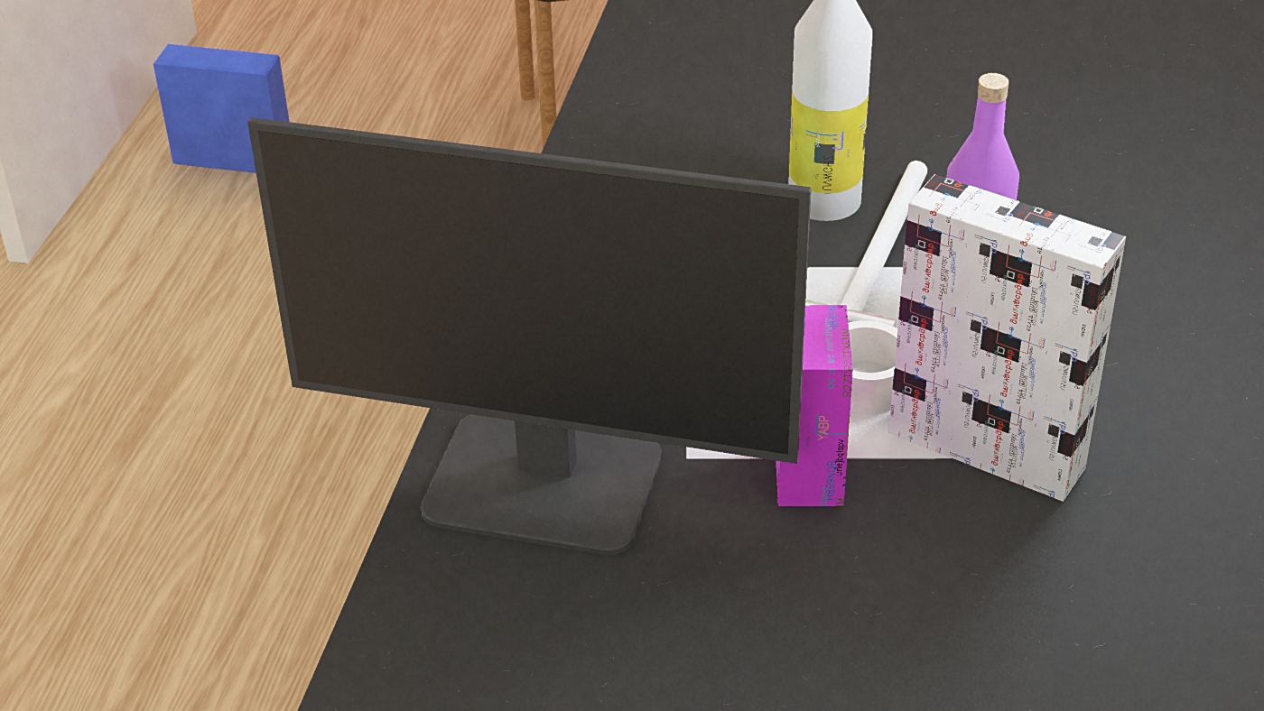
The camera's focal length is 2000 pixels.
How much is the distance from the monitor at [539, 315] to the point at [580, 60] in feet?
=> 7.1 ft
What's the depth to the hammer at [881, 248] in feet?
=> 7.5 ft
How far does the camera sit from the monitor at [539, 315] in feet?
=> 6.2 ft
